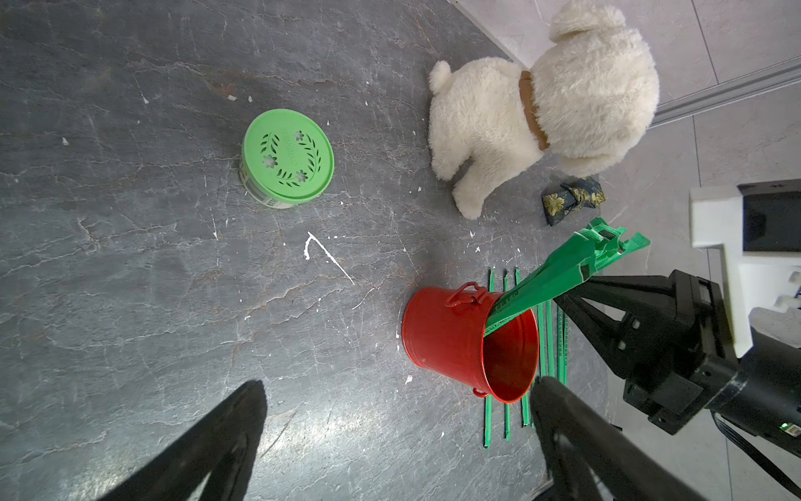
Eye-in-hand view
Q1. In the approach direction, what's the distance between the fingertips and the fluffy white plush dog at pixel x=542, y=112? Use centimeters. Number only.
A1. 25.3

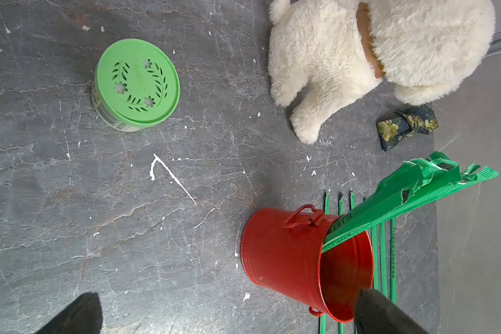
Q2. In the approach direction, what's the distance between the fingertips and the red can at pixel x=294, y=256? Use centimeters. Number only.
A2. 12.6

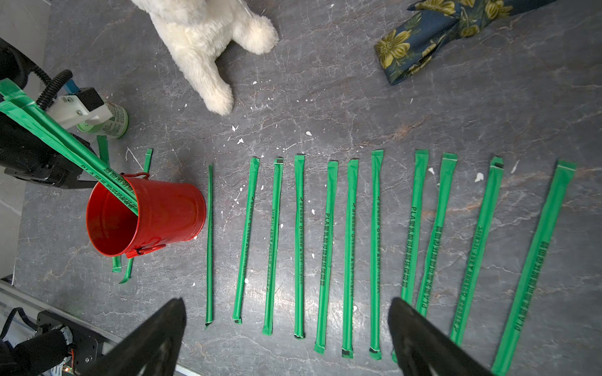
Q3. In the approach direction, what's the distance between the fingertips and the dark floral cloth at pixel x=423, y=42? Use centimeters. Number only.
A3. 22.8

